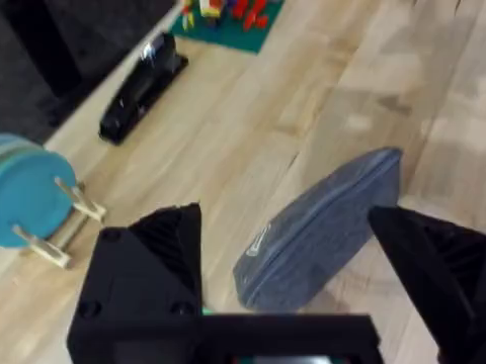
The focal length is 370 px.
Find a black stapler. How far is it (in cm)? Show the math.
Location: (160, 65)
Edge pixels: (99, 134), (174, 45)
Apparent size = √((174 − 99)² + (134 − 45)²) = 116 px
Actual size ≈ 16.9 cm
Distance from the camera = focal length × actual size ÷ apparent size = 370 × 16.9 ÷ 116 = 53.9 cm
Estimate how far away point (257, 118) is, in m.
0.51
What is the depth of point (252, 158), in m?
0.48
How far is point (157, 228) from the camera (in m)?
0.14
